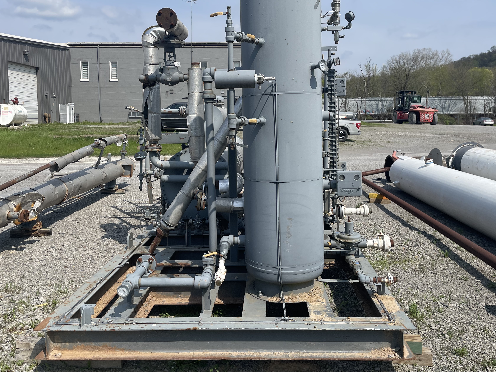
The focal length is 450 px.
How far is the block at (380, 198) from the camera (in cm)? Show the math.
Opposite edges: (368, 198), (390, 200)
True size: about 41.4 cm
Size in pixels = sqrt((390 - 368)^2 + (200 - 198)^2) = 22 px
Depth = focal length * true size / size in pixels = 450 * 41.4 / 22 = 846.8 cm
